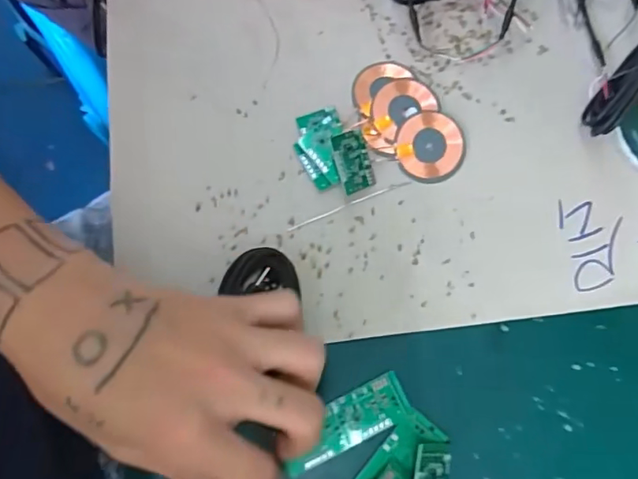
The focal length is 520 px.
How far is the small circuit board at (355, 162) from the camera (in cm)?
29.5
